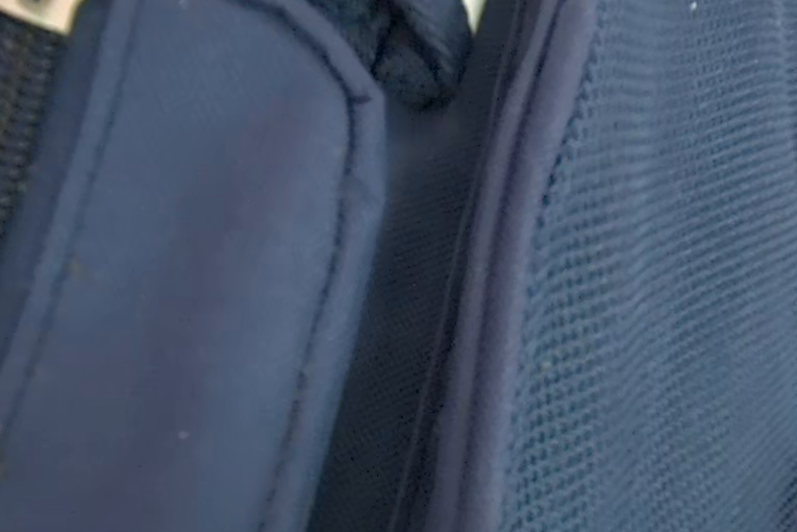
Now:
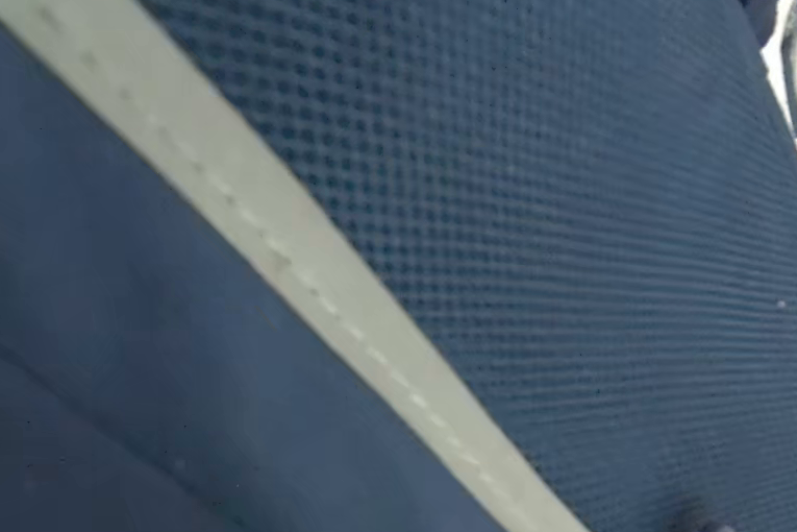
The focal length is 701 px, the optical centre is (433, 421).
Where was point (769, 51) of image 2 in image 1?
hidden
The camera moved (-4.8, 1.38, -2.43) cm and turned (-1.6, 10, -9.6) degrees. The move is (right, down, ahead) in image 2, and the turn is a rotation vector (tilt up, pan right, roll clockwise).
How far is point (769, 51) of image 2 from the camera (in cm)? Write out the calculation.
Match in image 1: hidden, so can't triangulate
Depth ≈ 16.9 cm
